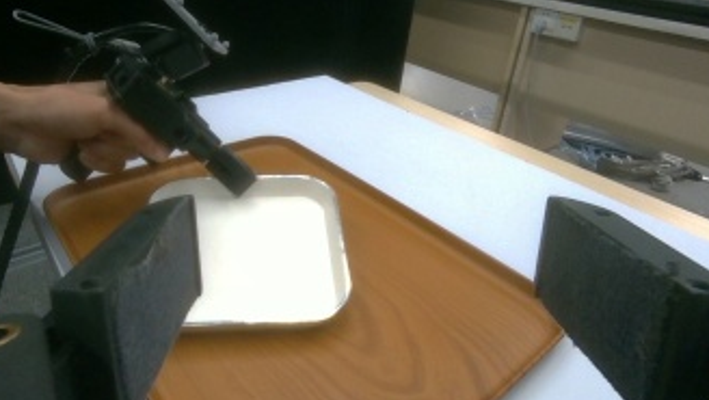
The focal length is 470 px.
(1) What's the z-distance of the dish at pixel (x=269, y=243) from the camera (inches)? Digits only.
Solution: 15.0
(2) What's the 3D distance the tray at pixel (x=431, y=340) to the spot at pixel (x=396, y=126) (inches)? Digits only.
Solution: 15.1
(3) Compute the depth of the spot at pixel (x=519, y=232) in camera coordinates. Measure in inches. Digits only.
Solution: 17.6
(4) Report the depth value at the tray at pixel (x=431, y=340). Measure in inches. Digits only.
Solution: 12.5
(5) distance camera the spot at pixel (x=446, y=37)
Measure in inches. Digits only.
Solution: 52.7
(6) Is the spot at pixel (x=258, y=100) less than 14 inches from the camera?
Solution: no
